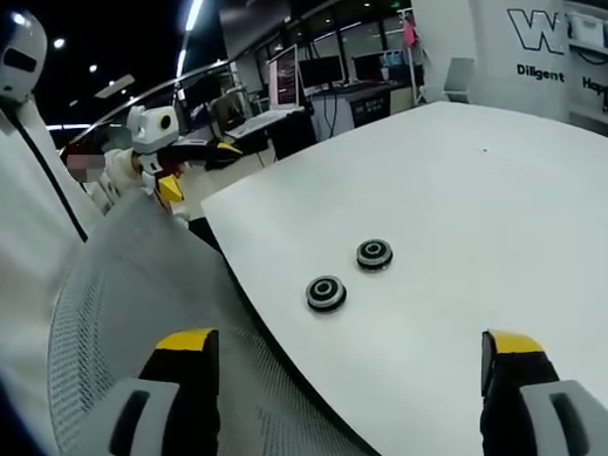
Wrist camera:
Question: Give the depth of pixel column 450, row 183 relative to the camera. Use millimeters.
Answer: 389 mm

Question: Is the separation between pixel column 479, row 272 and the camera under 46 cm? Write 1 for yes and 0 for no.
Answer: 1

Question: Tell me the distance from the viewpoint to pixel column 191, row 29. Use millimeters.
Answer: 2729 mm

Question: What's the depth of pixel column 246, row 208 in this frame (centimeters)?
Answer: 53 cm

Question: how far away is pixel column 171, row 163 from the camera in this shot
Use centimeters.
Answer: 37 cm

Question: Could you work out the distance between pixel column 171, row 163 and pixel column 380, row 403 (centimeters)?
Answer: 43 cm

